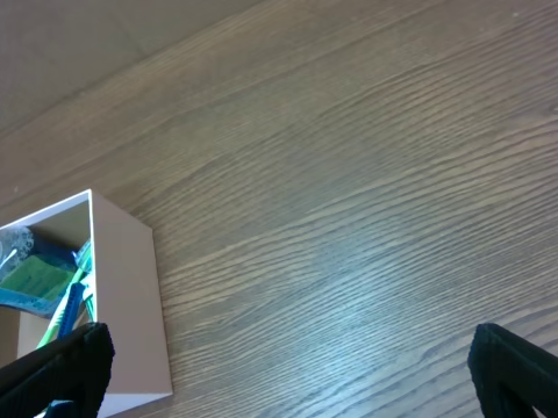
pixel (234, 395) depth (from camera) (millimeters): 341
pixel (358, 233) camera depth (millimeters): 374
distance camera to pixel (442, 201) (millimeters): 363
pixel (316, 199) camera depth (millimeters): 404
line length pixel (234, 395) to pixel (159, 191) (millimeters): 256
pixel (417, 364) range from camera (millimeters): 310
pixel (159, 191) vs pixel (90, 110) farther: pixel (90, 110)
